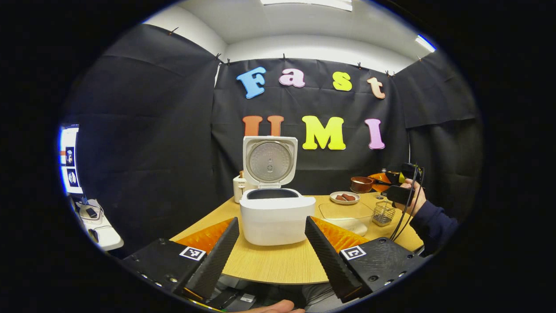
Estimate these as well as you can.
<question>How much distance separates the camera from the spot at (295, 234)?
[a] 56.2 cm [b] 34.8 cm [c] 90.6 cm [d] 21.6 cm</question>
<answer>[b]</answer>
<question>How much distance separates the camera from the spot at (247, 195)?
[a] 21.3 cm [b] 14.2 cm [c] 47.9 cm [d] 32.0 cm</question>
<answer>[c]</answer>
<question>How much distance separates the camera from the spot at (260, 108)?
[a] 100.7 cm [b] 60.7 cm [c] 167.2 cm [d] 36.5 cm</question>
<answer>[a]</answer>
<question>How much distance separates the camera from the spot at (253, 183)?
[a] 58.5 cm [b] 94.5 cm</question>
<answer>[a]</answer>
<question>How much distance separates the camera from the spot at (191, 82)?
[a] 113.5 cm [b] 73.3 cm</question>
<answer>[b]</answer>
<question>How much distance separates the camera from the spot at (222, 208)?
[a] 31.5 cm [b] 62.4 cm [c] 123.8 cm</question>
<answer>[b]</answer>
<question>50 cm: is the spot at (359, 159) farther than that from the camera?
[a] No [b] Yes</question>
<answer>[b]</answer>
